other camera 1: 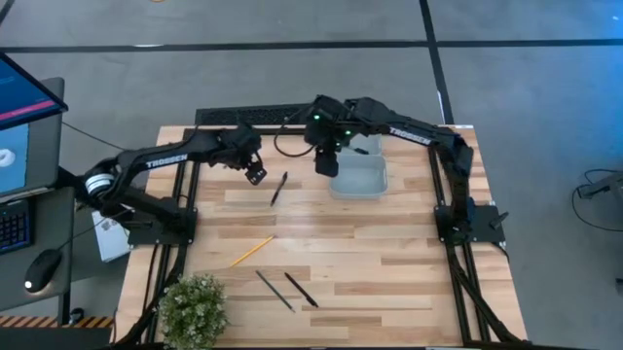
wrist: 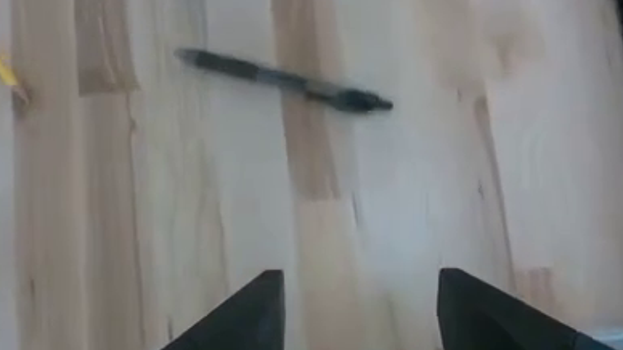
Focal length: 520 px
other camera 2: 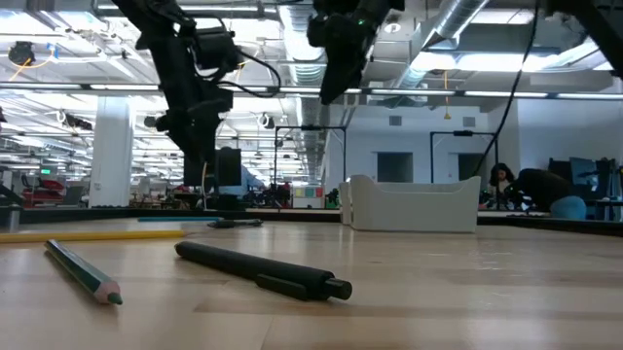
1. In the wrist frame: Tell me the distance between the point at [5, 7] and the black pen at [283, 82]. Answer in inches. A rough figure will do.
8 inches
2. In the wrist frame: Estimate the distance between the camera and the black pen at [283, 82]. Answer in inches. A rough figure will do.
13 inches
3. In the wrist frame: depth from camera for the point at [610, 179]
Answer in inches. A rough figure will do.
13 inches
